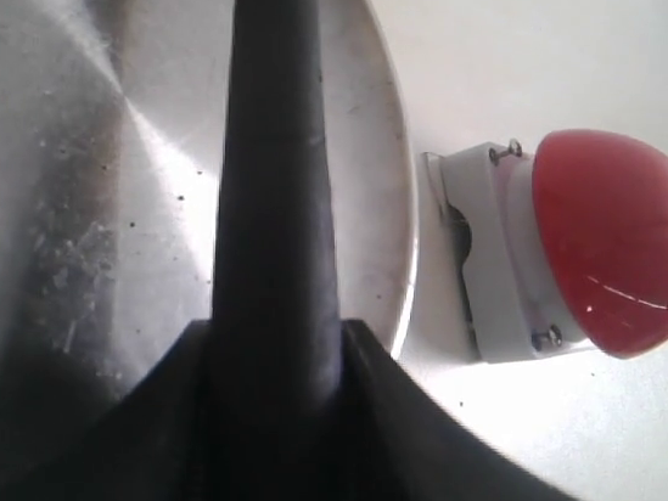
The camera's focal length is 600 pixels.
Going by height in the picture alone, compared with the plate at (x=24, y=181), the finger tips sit lower.
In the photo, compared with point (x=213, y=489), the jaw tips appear higher.
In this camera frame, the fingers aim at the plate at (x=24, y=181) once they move up.
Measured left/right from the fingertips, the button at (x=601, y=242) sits 11.0 centimeters right.
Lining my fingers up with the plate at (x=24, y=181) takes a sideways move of 5.5 centimeters left.
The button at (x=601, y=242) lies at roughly 20.7 centimeters from the camera.
